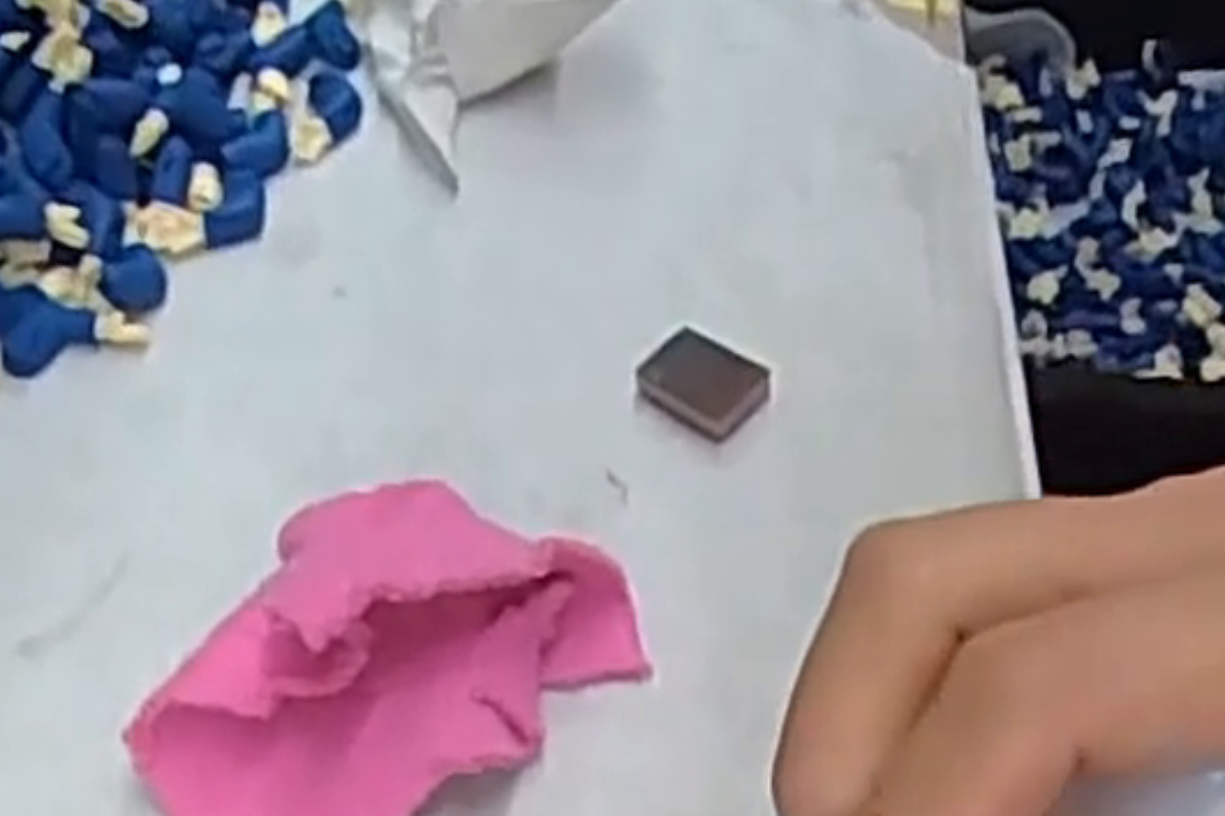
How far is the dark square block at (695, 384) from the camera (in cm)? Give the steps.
Opposite edges: (651, 352), (755, 415)
Actual span ~ 2.4 cm
Span in the image = sqrt((755 - 651)**2 + (415 - 352)**2) = 122 px
Focal length ~ 1720 px
Depth = focal length * actual span / span in the image = 1720 * 2.4 / 122 = 33.8 cm
